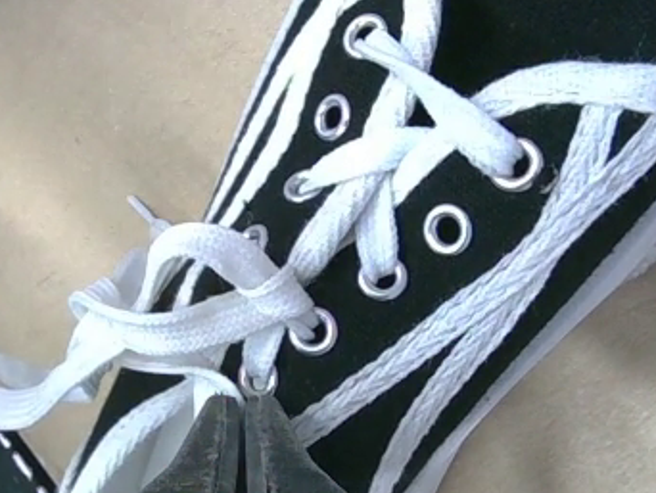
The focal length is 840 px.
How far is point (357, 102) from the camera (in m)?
0.15
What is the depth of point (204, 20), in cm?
23.4
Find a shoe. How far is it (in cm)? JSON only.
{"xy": [572, 23], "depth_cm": 13.1}
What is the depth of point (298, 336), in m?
0.15
